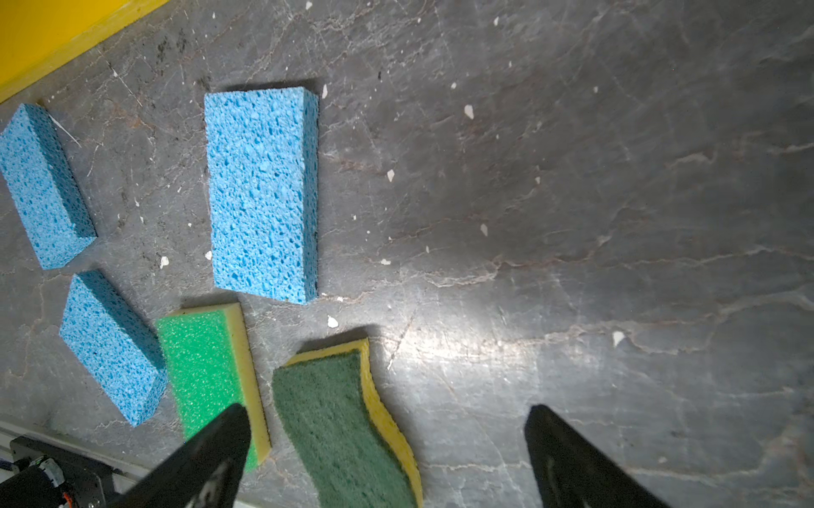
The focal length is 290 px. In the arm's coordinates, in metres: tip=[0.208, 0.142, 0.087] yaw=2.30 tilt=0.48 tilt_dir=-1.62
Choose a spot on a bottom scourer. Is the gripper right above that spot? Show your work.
Bottom scourer: pixel (202, 335)
Spot straight below the gripper: (432, 326)
Gap right in the image ≈ -0.163 m
Gap up in the image ≈ -0.019 m
Image right, in the arm's axes = (cos(yaw), sin(yaw)) = (cos(2.30), sin(2.30)) = (-0.666, 0.746)
Image up, in the arm's axes = (-sin(yaw), cos(yaw)) = (-0.746, -0.666)
Move = gap right × image right + gap up × image up = -0.163 × (-0.666, 0.746) + (-0.019) × (-0.746, -0.666) = (0.123, -0.109) m
New position = tip + move = (0.208, 0.142) + (0.123, -0.109) = (0.331, 0.033) m
Length of the move = √(0.123² + (-0.109)²) = 0.164 m
Lined up (within 0.02 m)? 0.164 ≥ 0.02, so no
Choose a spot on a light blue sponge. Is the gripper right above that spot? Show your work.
Light blue sponge: pixel (261, 124)
Spot straight below the gripper: (432, 326)
Gap right in the image ≈ -0.102 m
Gap up in the image ≈ 0.113 m
Image right, in the arm's axes = (cos(yaw), sin(yaw)) = (cos(2.30), sin(2.30)) = (-0.666, 0.746)
Image up, in the arm's axes = (-sin(yaw), cos(yaw)) = (-0.746, -0.666)
Move = gap right × image right + gap up × image up = -0.102 × (-0.666, 0.746) + 0.113 × (-0.746, -0.666) = (-0.016, -0.151) m
New position = tip + move = (0.208, 0.142) + (-0.016, -0.151) = (0.192, -0.009) m
Length of the move = √((-0.016)² + (-0.151)²) = 0.152 m
Lined up (within 0.02 m)? 0.152 ≥ 0.02, so no
